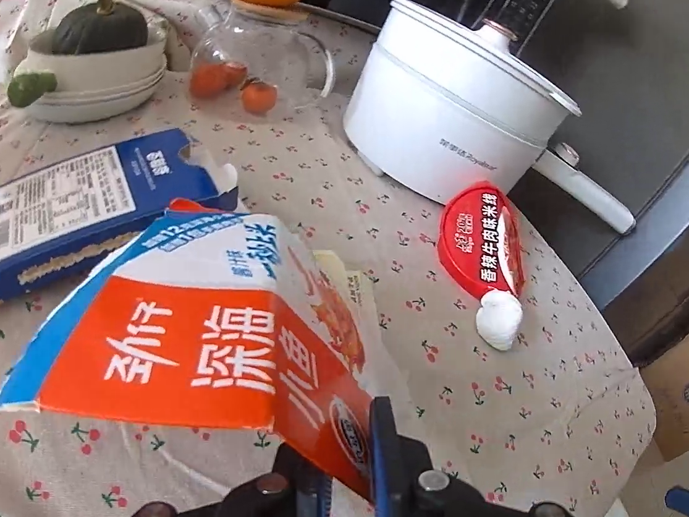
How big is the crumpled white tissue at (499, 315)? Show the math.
Actual size ≈ 4.5 cm
Edges: (492, 347), (505, 291)
Size in the image = sqrt((505 - 492)^2 + (347 - 291)^2) = 57 px
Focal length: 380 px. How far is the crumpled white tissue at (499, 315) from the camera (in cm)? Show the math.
Distance from the camera = focal length * actual size / size in the image = 380 * 4.5 / 57 = 30.0 cm
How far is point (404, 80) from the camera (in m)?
0.300
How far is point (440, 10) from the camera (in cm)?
39.5
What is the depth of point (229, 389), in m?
0.070
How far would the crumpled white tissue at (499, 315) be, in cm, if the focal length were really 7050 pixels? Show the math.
Distance from the camera = focal length * actual size / size in the image = 7050 * 4.5 / 57 = 556.6 cm
